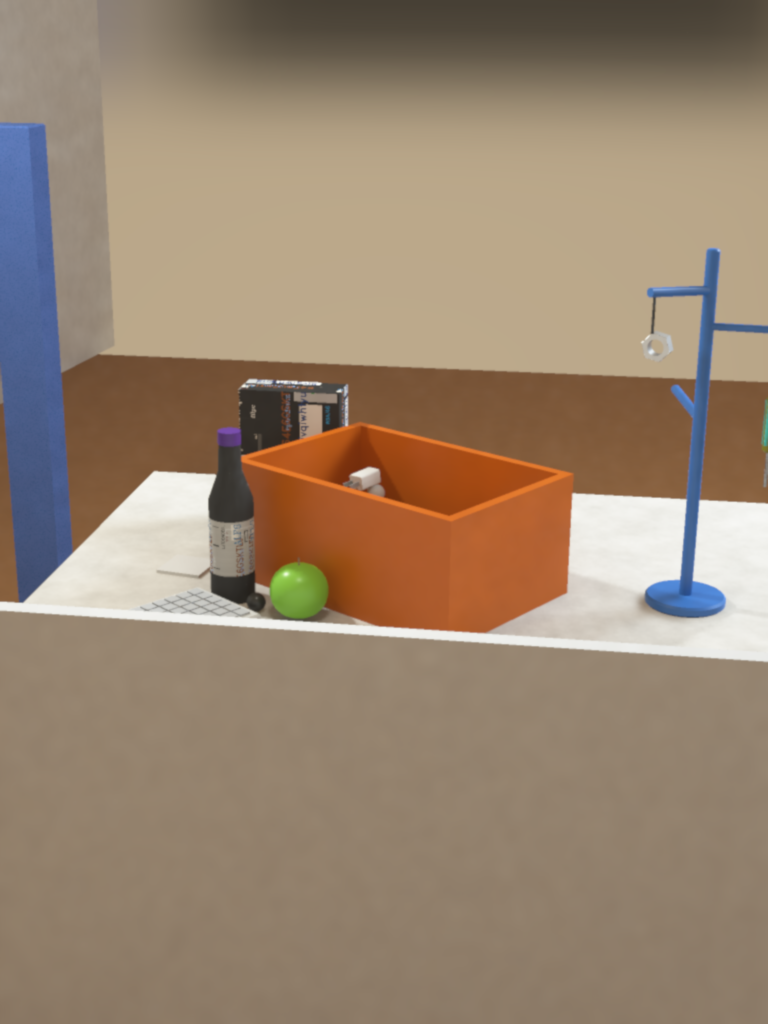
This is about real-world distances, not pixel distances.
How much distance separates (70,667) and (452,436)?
4.154 metres

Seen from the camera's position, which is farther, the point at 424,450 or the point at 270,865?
the point at 424,450

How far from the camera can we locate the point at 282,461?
202.7cm

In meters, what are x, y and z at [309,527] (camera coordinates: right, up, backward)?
(-0.098, -0.020, -1.901)

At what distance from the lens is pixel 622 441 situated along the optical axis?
543.3 cm

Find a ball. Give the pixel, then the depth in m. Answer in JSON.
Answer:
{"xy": [256, 601], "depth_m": 1.890}

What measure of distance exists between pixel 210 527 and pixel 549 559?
44.9 centimetres

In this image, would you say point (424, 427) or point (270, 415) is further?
point (424, 427)

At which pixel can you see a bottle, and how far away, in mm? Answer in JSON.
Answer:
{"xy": [231, 524], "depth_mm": 1889}

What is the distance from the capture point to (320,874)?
1.416 meters

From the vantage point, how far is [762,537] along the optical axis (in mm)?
2195

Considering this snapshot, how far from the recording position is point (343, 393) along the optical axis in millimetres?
2157

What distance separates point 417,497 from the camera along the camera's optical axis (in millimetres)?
2098

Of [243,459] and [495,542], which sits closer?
[495,542]

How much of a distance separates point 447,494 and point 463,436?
3.436 metres

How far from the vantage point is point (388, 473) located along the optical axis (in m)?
2.124

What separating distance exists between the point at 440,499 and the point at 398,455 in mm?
94

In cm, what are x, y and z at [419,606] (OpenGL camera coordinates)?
(4.4, -11.7, -180.4)

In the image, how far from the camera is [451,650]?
1.320 metres
